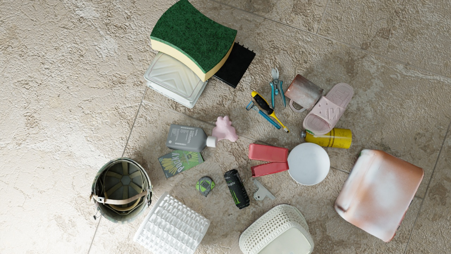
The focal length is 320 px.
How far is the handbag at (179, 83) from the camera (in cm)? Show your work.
Edge pixels: (149, 65), (201, 94)
True size parallel to the image plane ≈ 20.9 cm
Size in pixels = √((201 - 149)² + (94 - 65)²) = 60 px
Depth = focal length · true size / size in pixels = 320 · 20.9 / 60 = 111.5 cm
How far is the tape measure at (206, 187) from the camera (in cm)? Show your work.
Edge pixels: (211, 178), (199, 192)
True size parallel to the image plane ≈ 6.6 cm
Size in pixels = √((211 - 199)² + (192 - 178)²) = 18 px
Depth = focal length · true size / size in pixels = 320 · 6.6 / 18 = 117.3 cm
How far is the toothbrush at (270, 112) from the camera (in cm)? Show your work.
Edge pixels: (252, 91), (288, 132)
True size parallel to the image plane ≈ 19.6 cm
Size in pixels = √((288 - 252)² + (132 - 91)²) = 55 px
Depth = focal length · true size / size in pixels = 320 · 19.6 / 55 = 114.0 cm
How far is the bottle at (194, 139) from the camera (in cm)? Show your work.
Edge pixels: (167, 135), (216, 142)
True size parallel to the image plane ≈ 17.3 cm
Size in pixels = √((216 - 167)² + (142 - 135)²) = 49 px
Depth = focal length · true size / size in pixels = 320 · 17.3 / 49 = 113.0 cm
